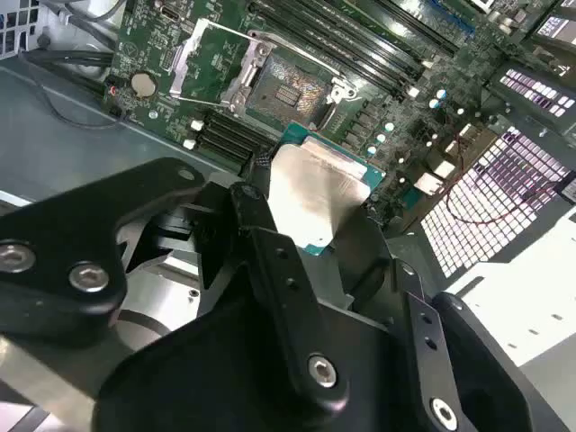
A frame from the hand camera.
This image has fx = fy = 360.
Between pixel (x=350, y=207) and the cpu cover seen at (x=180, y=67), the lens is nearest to pixel (x=350, y=207).
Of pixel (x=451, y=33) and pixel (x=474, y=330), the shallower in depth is pixel (x=474, y=330).
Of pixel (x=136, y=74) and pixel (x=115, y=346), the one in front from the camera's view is pixel (x=115, y=346).
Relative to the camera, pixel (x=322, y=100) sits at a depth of 12.2 inches.
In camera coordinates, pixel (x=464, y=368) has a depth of 3.8 inches.
